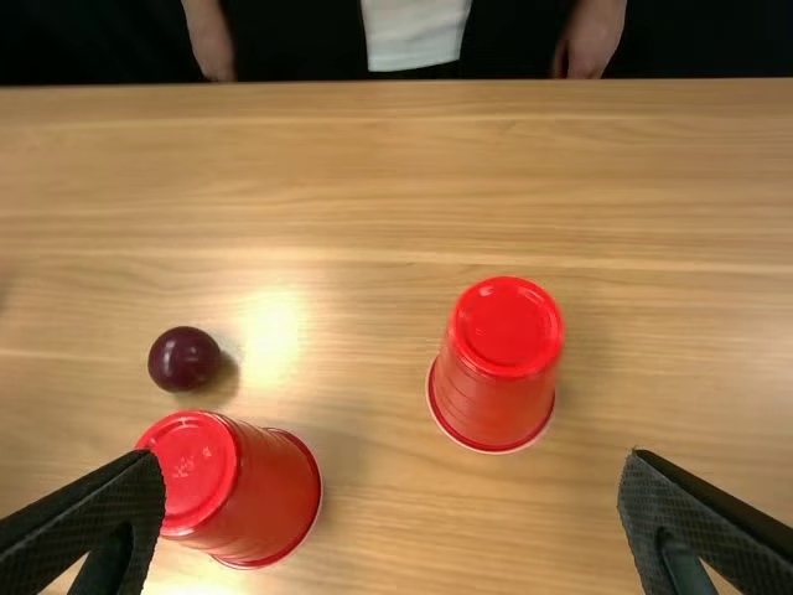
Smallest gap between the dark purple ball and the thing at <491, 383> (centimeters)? 16
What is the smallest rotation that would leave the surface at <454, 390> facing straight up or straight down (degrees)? 82
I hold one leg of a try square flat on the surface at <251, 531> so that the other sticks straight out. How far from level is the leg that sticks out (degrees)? 8
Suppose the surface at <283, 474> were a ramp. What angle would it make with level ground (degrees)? 83
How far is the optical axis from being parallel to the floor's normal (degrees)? 29
